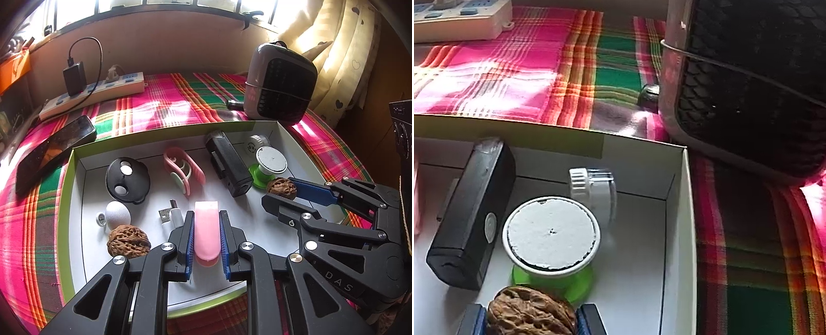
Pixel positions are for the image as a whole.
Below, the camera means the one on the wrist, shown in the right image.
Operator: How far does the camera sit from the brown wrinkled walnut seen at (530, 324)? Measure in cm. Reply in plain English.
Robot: The depth of the brown wrinkled walnut seen at (530, 324) is 9.7 centimeters.
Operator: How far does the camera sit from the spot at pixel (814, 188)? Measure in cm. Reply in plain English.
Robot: The depth of the spot at pixel (814, 188) is 21.9 centimeters.
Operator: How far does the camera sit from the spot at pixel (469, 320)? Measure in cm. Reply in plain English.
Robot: The depth of the spot at pixel (469, 320) is 9.4 centimeters.
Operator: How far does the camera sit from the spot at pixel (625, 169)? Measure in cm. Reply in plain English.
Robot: The depth of the spot at pixel (625, 169) is 16.9 centimeters.
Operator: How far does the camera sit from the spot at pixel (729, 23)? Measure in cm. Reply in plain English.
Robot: The depth of the spot at pixel (729, 23) is 16.1 centimeters.
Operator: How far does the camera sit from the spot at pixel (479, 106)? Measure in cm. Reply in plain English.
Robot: The depth of the spot at pixel (479, 106) is 22.2 centimeters.
